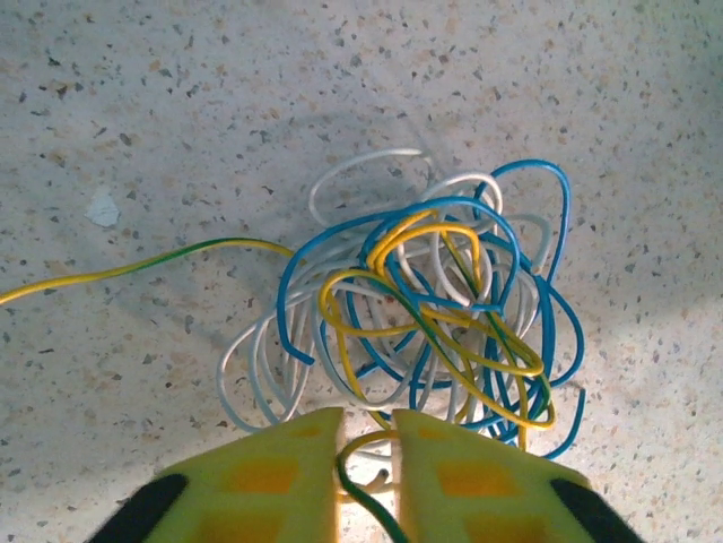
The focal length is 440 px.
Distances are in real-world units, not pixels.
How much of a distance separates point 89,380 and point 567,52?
18.0 cm

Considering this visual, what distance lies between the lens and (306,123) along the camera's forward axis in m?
0.128

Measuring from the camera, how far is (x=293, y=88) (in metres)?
0.127

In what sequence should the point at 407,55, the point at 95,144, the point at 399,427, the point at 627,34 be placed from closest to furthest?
the point at 399,427
the point at 95,144
the point at 407,55
the point at 627,34

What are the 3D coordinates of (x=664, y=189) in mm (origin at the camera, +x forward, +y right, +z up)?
(160, 112, 30)

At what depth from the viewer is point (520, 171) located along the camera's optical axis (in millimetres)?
145

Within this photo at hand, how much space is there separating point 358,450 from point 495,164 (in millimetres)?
99

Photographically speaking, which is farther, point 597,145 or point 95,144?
point 597,145

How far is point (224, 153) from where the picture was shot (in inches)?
4.81

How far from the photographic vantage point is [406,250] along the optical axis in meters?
0.115

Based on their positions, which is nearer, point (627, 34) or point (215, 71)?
point (215, 71)

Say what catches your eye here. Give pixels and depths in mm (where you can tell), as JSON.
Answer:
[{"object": "cables", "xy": [429, 306]}, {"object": "table", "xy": [171, 91], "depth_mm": 119}]

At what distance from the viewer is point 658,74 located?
16.1cm

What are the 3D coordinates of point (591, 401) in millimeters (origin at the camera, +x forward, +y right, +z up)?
(151, 80, -45)

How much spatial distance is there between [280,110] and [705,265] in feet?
0.539

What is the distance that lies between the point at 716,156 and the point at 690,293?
5.4 centimetres

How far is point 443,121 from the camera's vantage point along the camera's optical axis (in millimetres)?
139

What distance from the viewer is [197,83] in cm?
12.1
